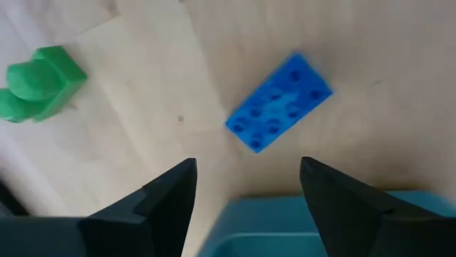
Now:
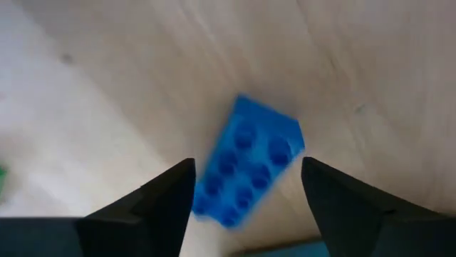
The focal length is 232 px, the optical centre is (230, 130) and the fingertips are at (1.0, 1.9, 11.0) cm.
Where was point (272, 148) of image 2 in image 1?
[308, 90]
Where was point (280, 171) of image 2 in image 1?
[311, 106]
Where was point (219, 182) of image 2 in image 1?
[261, 108]
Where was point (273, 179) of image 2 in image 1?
[306, 112]
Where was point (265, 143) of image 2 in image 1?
[302, 87]
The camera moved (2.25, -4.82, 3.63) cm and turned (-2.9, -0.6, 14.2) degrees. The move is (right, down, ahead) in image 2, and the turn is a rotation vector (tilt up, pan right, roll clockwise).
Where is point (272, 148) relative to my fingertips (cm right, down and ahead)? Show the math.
Same point in image 1: (308, 90)
Lens distortion: small
With the camera's turn undone = (308, 90) rotated by (2.9, 0.6, -14.2) degrees = (298, 59)
Disparity in y = 59 − 148 = -89 px
Pixels from centre = 59 − 130 = -71 px
Depth = (focal length × move down − pixels from centre × move ahead) / disparity = (232 × (-4.82) − (-71) × 3.63) / (-89) = (-1118.24 − (-257.73)) / (-89) = -860.51 / (-89) = 9.7 cm
Right of the camera = (x − centre x) × depth / focal length = (272 − 230) × 9.7 / 232 = 1.8 cm
Down from the camera = (y − centre y) × depth / focal length = (148 − 130) × 9.7 / 232 = 0.8 cm
From the fingertips = (right, down, depth) − fingertips = (1.8, 0.8, 9.7) − (1.0, 1.9, 11.0) = (0.8, -1.1, -1.3) cm
Between the fingers? maybe
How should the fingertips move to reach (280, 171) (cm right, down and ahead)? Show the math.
Same point in image 1: (311, 106)
Lens distortion: small
With the camera's turn undone = (311, 106) rotated by (2.9, 0.6, -14.2) degrees = (304, 74)
Disparity in y = 74 − 171 = -97 px
Pixels from centre = 74 − 130 = -56 px
Depth = (focal length × move down − pixels from centre × move ahead) / disparity = (232 × (-4.82) − (-56) × 3.63) / (-97) = (-1118.24 − (-203.28)) / (-97) = -914.96 / (-97) = 9.4 cm
Right of the camera = (x − centre x) × depth / focal length = (280 − 230) × 9.4 / 232 = 2.0 cm
Down from the camera = (y − centre y) × depth / focal length = (171 − 130) × 9.4 / 232 = 1.7 cm
From the fingertips = (right, down, depth) − fingertips = (2.0, 1.7, 9.4) − (1.0, 1.9, 11.0) = (1.0, -0.2, -1.6) cm
Between the fingers? yes
